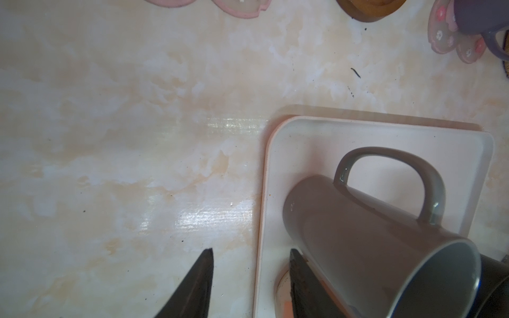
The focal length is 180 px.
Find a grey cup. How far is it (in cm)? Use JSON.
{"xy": [398, 267], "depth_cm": 9.1}
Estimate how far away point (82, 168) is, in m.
0.137
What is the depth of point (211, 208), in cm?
17.3
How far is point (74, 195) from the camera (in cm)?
13.8
